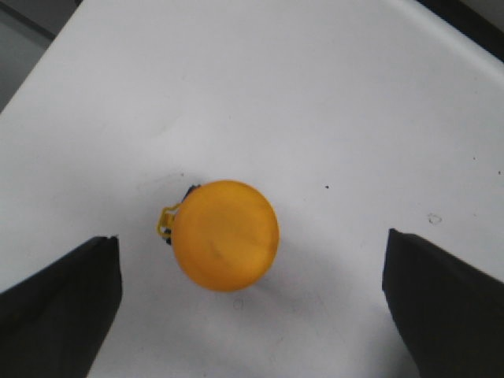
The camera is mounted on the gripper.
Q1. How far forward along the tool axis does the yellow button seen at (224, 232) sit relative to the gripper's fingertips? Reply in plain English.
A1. For the fingertips to be even with the yellow button seen at (224, 232), the arm must advance 2.3 cm.

